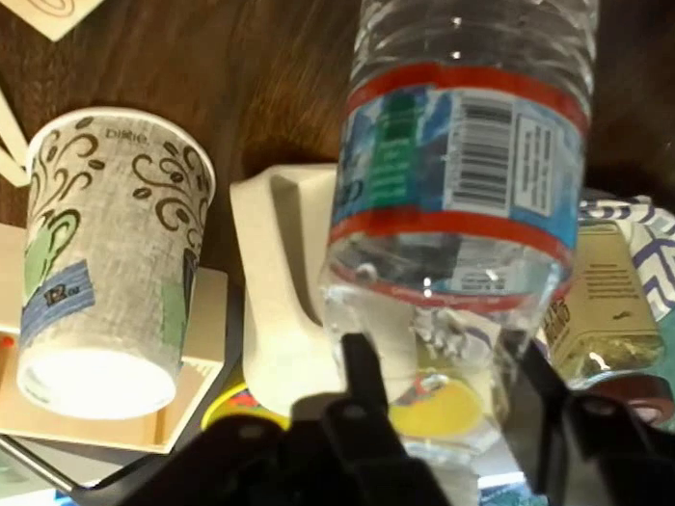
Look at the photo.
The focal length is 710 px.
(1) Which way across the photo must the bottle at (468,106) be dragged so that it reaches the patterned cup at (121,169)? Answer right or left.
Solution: Left.
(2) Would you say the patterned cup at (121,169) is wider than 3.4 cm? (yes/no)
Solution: Yes.
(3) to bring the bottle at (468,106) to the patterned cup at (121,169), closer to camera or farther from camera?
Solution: Farther.
